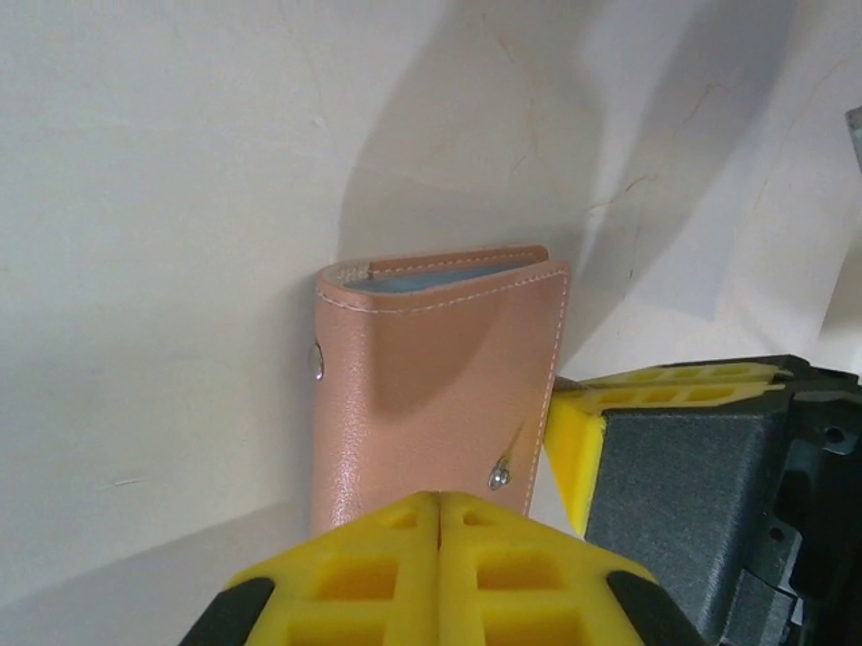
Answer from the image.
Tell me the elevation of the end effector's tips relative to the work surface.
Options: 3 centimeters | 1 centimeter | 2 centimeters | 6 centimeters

3 centimeters

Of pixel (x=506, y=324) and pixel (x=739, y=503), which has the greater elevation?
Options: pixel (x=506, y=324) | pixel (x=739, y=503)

pixel (x=739, y=503)

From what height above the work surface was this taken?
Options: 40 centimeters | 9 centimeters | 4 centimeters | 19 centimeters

9 centimeters

